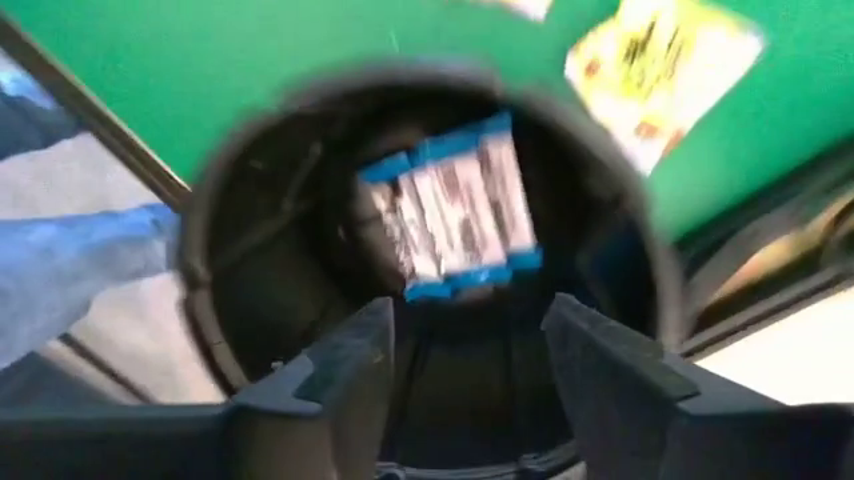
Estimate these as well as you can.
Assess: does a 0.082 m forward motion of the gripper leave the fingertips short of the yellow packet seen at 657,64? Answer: Yes
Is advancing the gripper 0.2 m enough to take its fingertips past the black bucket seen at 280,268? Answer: Yes
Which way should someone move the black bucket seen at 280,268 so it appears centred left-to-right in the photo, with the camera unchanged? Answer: right
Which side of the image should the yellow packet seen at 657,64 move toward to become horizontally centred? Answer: left
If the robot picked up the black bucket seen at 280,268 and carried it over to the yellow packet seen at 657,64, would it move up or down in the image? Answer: up
